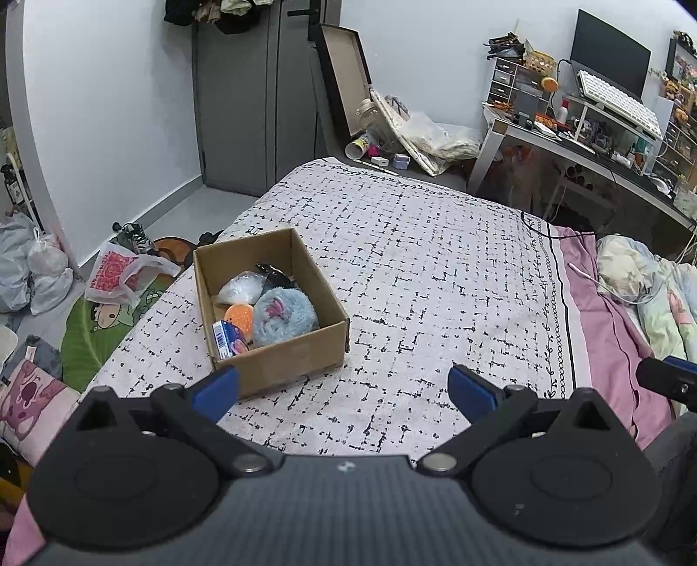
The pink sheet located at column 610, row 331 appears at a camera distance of 47.5 cm.
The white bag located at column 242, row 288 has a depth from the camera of 43.5 cm.
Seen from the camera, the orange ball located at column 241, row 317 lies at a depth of 42.0 cm.
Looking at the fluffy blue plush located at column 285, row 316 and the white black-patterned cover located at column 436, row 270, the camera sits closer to the fluffy blue plush.
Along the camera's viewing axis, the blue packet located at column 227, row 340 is 35.8 cm out.
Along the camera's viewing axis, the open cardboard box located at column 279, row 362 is 34.1 cm out.
